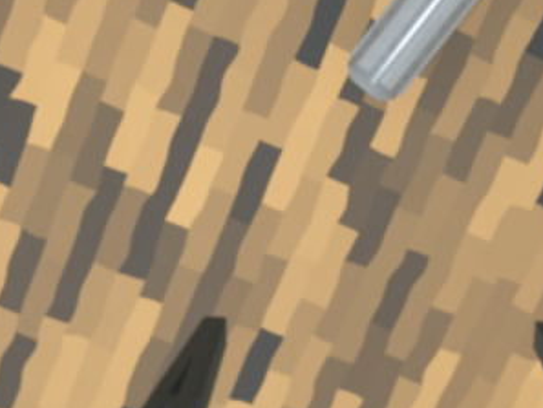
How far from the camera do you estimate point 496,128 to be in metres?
0.233

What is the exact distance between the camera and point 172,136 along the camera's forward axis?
0.790 feet

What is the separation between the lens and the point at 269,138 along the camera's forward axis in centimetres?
23.9

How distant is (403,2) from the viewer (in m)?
0.210

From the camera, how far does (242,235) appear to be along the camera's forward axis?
24.8 cm

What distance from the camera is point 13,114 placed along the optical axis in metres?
0.242

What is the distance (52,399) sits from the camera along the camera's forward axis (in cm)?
26.8

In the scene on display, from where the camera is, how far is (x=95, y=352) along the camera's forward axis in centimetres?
26.3
